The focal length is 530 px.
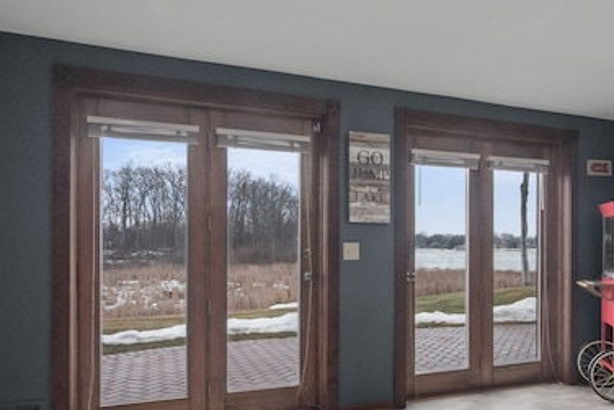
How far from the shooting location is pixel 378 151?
4.01 meters

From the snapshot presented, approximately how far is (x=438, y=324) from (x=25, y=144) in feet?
10.5

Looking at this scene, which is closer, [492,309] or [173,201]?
[173,201]

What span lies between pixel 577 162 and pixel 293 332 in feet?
9.87

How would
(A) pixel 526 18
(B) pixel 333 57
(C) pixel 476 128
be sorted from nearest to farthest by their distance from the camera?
1. (A) pixel 526 18
2. (B) pixel 333 57
3. (C) pixel 476 128

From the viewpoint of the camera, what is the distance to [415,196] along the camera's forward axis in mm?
4242

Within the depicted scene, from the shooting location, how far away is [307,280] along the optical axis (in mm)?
3867

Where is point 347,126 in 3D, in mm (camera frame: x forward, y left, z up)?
(3971, -308, 571)

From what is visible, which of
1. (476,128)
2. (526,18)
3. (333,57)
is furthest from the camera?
(476,128)

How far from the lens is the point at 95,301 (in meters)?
3.42

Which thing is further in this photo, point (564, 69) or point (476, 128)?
point (476, 128)

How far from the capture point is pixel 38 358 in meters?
3.16

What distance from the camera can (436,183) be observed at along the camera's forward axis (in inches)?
171

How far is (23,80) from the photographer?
3298 mm

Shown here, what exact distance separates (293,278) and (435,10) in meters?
2.03

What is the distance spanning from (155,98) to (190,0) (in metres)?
0.92

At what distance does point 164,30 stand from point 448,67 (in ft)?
5.95

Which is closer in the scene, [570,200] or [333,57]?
[333,57]

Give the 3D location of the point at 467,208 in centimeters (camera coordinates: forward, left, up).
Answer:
(440, -138, -3)

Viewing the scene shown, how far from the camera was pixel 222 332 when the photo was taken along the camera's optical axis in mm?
3637

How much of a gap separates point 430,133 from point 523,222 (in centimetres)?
122

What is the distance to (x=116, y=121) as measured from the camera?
350 cm

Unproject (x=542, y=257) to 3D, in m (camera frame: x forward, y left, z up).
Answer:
(4.61, -2.15, -0.47)
